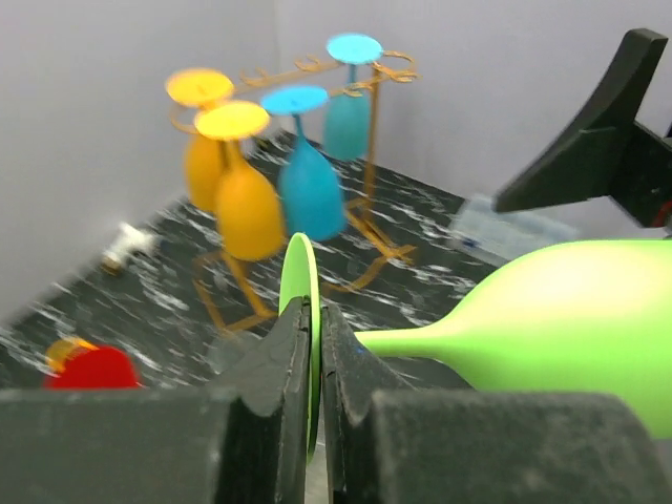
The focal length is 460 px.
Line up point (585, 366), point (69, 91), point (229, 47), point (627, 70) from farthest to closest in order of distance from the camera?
point (229, 47) > point (69, 91) > point (627, 70) > point (585, 366)

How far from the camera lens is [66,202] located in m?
0.696

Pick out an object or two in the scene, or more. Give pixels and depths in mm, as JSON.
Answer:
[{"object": "bowl", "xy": [621, 326], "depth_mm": 145}]

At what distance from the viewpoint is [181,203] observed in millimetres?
902

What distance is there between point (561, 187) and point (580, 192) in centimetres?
1.4

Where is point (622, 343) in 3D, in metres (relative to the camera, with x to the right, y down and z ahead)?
(0.090, 0.029, 0.144)

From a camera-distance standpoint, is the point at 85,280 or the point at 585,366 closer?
the point at 585,366

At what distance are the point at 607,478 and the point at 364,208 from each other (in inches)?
34.67

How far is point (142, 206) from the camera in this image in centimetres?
83.4

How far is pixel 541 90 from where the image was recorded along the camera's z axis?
0.745 m

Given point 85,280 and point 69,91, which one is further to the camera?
point 85,280

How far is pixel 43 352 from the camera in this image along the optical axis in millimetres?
647

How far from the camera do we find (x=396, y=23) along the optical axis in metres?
0.810

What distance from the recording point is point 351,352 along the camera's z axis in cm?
9.9

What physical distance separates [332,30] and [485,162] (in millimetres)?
391

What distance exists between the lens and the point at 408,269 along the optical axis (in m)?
0.804

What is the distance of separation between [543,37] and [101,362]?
0.755m

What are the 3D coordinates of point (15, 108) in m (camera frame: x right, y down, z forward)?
(-0.422, -0.189, 0.580)
